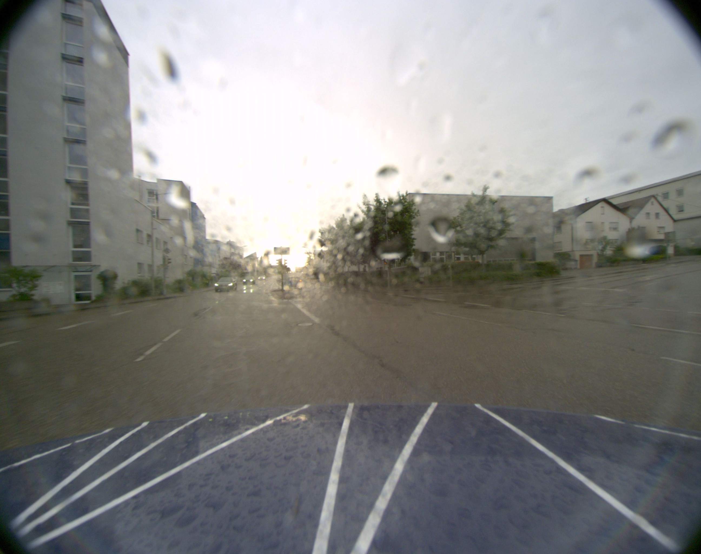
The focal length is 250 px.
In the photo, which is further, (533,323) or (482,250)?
(482,250)

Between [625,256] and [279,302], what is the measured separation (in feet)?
155

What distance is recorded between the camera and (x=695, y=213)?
163 feet

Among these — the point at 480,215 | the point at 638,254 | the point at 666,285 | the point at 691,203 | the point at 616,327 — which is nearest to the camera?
the point at 616,327

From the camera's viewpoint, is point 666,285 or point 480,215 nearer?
point 666,285

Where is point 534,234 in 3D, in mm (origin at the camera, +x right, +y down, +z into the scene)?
(26703, -6674, 36035)

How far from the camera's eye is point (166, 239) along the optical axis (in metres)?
31.5

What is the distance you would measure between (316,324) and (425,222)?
28850mm

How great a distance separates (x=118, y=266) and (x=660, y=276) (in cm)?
4348

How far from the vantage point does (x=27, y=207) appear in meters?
15.7

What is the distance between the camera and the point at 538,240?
36.1 metres

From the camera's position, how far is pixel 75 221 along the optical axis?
16.7 m

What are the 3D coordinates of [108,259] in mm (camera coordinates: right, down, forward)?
(-17700, -1464, 17903)

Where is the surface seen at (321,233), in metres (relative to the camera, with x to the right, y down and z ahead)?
(-5.26, -7.97, 42.36)

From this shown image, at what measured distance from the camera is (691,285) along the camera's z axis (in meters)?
15.0

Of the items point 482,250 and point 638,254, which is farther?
point 638,254

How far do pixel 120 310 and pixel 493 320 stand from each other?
17.4 meters

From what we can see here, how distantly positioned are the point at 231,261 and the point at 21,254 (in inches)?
2426

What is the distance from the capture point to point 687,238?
49.7 metres

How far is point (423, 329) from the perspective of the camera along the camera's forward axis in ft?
24.9

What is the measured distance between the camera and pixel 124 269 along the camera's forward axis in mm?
20102

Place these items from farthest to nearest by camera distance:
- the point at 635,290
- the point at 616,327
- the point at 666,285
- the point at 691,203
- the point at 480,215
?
the point at 691,203 → the point at 480,215 → the point at 666,285 → the point at 635,290 → the point at 616,327

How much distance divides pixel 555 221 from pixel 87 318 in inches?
1972
